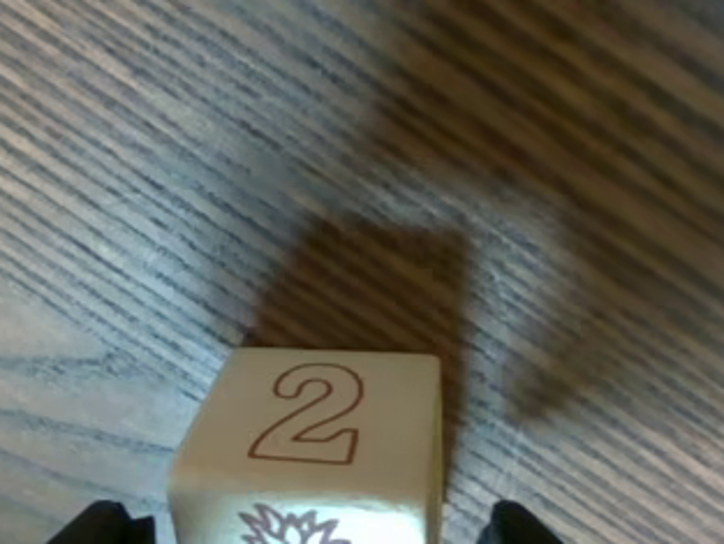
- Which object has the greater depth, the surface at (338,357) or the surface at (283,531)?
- the surface at (338,357)
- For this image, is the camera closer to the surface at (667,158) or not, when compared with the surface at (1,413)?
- yes
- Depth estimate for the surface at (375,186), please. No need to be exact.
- around 10 cm
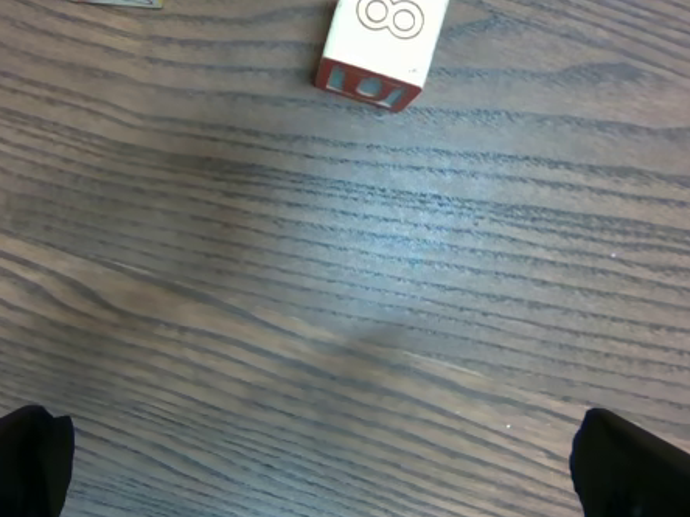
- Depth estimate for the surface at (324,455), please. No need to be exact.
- around 17 cm
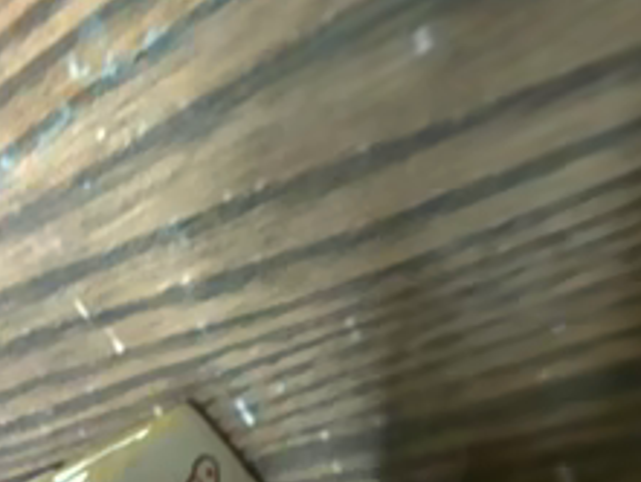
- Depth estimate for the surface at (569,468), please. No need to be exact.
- around 8 cm
